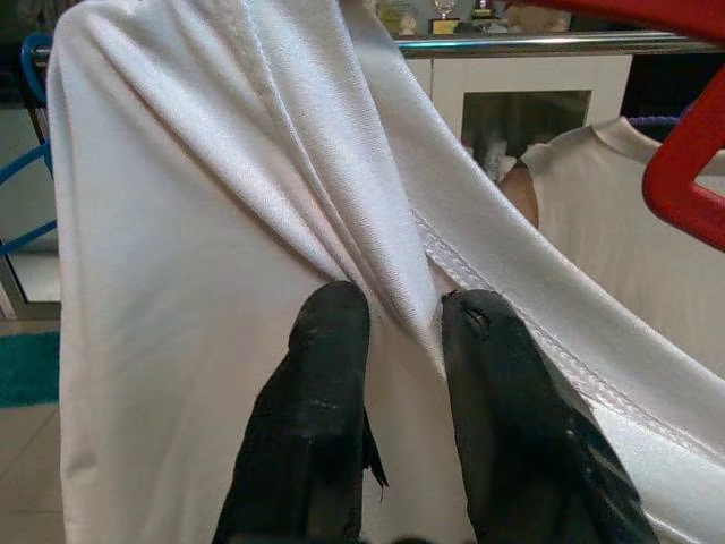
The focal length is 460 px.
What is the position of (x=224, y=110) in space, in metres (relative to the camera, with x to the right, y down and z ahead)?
(-0.030, -0.034, 0.097)

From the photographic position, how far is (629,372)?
0.325 ft

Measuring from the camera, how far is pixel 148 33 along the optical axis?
9.3 cm

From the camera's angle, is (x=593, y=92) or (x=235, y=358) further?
(x=593, y=92)

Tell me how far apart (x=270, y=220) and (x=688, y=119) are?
0.076 metres

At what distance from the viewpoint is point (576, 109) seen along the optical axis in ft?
3.107

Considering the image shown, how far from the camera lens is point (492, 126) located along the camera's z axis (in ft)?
3.359

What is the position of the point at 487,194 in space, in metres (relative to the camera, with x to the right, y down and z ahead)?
(0.025, -0.016, 0.098)

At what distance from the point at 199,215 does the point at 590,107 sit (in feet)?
3.310

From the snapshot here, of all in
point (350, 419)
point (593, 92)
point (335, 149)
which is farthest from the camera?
point (593, 92)

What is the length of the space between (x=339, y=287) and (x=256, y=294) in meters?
0.029

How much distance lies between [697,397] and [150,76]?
0.134m

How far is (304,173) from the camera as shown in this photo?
9.7 cm

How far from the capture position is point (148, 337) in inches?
4.96

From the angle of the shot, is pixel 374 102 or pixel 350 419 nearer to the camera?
pixel 350 419

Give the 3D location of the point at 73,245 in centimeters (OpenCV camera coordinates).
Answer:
(-7.8, -0.7, 12.1)

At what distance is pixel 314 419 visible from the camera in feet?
0.193

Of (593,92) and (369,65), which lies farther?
(593,92)

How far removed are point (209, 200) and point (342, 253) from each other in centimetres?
3.5

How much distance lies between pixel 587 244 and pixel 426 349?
0.581m

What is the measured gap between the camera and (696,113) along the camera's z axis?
0.212 feet

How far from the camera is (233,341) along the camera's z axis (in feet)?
0.388

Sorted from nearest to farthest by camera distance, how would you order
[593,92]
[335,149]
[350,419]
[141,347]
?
[350,419], [335,149], [141,347], [593,92]
